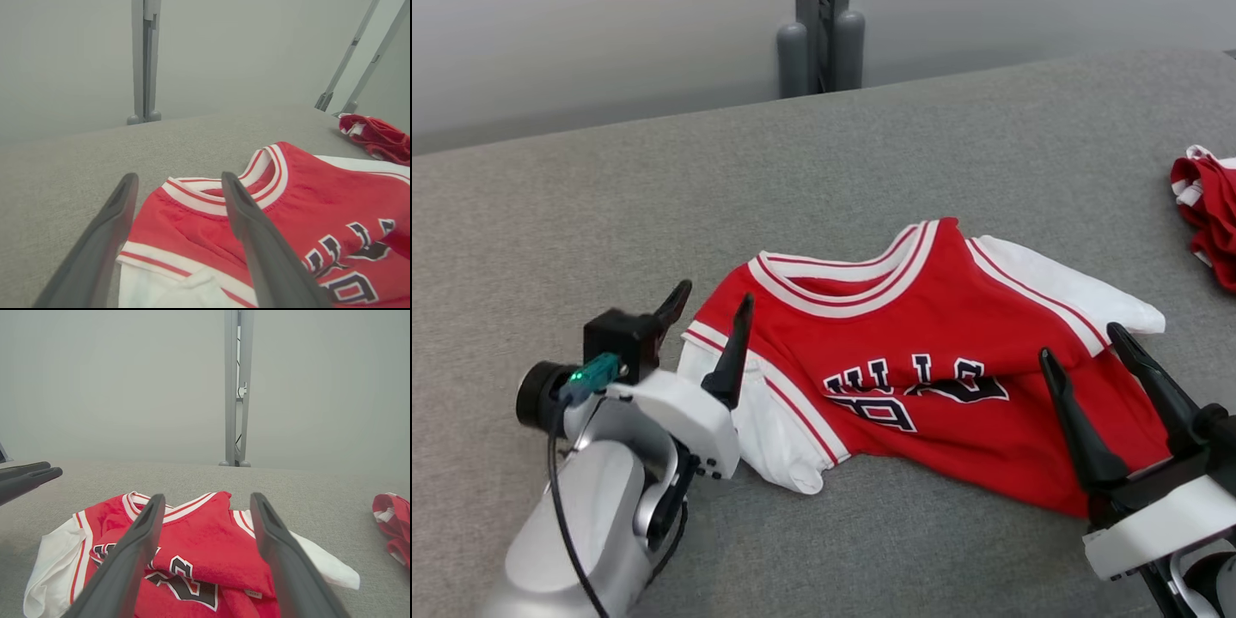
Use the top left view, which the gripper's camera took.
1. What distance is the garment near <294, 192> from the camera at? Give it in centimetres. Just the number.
21.3
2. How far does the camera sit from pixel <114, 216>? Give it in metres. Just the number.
0.073
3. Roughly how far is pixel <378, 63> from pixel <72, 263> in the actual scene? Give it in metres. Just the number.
1.263
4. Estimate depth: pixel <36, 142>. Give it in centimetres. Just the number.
26.1
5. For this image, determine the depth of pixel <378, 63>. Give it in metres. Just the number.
0.957
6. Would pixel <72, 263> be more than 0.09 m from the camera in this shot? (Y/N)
N
